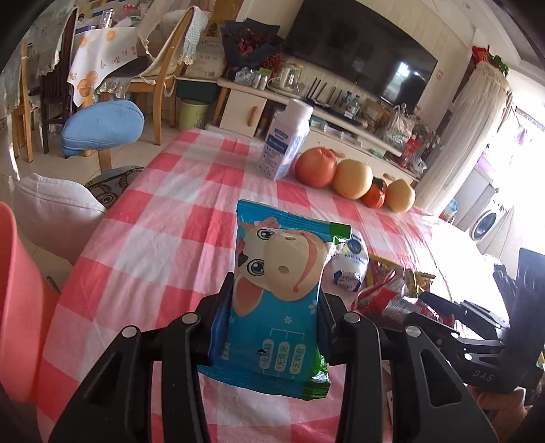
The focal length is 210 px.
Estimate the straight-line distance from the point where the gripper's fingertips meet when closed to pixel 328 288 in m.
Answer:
0.118

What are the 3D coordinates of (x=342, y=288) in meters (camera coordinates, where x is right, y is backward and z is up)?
(0.080, -0.229, -0.074)

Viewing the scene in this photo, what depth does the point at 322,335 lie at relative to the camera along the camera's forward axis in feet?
0.268

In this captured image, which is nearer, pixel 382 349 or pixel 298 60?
pixel 382 349

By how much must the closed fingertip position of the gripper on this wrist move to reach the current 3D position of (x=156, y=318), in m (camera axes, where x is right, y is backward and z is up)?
(-0.095, -0.009, -0.041)

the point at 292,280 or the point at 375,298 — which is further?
the point at 375,298

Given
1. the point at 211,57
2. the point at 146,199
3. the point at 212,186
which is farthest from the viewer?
the point at 211,57

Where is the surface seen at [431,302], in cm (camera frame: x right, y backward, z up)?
(16.6, -16.3, -8.0)

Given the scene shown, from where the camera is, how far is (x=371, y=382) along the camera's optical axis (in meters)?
0.044

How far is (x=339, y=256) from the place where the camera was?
0.241m

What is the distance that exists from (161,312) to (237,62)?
1436 millimetres

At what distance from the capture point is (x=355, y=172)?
1.179ft

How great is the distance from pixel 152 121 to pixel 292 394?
1833 millimetres

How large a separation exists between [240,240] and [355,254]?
19.5 cm

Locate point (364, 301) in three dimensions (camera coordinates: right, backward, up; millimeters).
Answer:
(82, -167, -68)

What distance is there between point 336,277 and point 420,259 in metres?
0.259

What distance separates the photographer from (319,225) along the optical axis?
0.128 metres

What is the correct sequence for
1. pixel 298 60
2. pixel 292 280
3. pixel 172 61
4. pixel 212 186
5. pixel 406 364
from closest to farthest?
pixel 406 364
pixel 292 280
pixel 212 186
pixel 172 61
pixel 298 60

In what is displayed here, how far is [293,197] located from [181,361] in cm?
30.2

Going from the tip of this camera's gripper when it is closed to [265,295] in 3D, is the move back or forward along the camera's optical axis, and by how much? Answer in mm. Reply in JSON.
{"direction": "back", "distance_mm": 34}

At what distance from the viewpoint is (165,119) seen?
1.346m

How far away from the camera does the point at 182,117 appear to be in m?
1.252

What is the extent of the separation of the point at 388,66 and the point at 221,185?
1755mm

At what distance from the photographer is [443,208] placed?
5.088 feet

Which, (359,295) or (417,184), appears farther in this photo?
(417,184)

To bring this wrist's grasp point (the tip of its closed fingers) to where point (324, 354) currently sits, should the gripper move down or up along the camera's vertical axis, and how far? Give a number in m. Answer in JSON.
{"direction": "down", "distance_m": 0.020}

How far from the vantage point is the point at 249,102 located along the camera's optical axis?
45.83 inches
